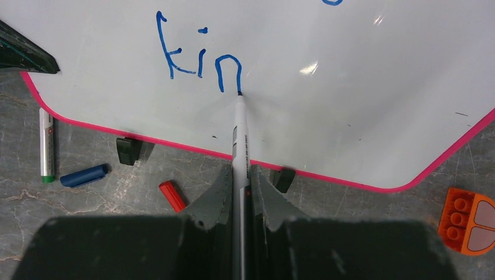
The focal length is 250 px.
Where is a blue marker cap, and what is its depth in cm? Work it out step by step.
Location: (91, 174)
Edges: (62, 184), (107, 169)
Size in pixels = √((107 − 62)² + (184 − 169)²) = 47 px
True size ≈ 4.4 cm
Distance from the camera = focal length × true size / size in pixels = 250 × 4.4 / 47 = 23.4 cm
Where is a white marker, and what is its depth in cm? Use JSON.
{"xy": [45, 118], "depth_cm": 24.2}
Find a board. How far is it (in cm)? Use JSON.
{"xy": [361, 75], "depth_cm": 16.2}
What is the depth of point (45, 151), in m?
0.242
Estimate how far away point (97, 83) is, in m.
0.199
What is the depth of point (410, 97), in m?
0.168
